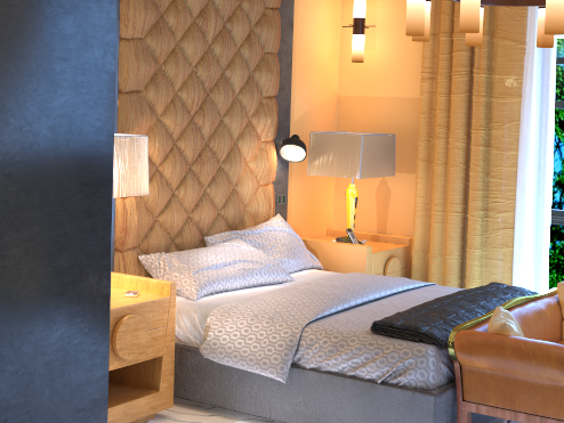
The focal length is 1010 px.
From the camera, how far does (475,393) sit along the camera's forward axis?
458cm

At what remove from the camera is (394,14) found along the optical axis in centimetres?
724

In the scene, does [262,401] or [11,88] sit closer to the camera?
[11,88]

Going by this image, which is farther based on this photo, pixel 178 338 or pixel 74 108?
pixel 178 338

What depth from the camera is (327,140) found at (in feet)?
22.4

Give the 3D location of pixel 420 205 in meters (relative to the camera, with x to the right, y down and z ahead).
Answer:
(0.96, -0.04, 7.02)

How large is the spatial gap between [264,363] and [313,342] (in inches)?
10.2

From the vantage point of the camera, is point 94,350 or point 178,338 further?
point 178,338

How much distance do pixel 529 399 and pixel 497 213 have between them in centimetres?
248

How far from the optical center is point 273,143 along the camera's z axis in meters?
6.78

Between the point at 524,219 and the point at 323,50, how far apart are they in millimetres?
1923

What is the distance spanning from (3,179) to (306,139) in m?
3.98

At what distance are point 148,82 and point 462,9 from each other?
207cm

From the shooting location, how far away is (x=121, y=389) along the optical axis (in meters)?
5.11

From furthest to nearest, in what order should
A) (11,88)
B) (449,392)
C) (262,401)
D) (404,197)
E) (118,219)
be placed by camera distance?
(404,197) > (118,219) > (262,401) > (449,392) > (11,88)

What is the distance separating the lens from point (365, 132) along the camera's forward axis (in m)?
7.19

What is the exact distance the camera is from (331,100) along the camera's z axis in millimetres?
7497

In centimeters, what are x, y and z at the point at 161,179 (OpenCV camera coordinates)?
(-69, -19, 587)

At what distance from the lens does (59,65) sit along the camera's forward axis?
11.9 ft

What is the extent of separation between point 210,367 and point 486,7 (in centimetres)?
309

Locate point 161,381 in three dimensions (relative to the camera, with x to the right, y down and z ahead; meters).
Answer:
(-0.60, 0.84, 5.09)

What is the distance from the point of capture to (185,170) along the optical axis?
6.03 meters

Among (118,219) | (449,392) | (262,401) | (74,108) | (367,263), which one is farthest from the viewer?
(367,263)
